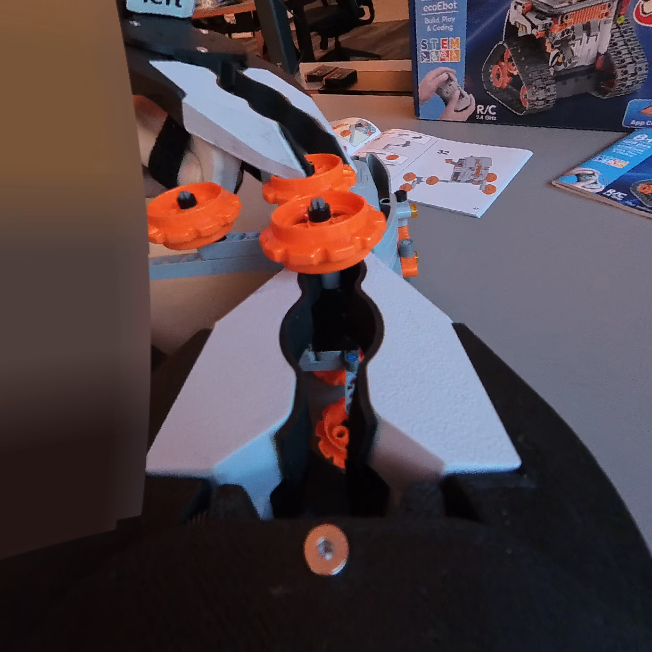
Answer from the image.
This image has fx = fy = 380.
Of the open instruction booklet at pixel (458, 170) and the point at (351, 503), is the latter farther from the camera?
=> no
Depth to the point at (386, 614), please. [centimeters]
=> about 4.9 centimeters
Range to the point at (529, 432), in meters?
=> about 0.072 meters
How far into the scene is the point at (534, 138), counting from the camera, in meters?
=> about 0.376 meters
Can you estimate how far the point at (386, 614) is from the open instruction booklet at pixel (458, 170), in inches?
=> about 15.2 inches
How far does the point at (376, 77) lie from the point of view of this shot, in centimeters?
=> about 61.5 centimeters
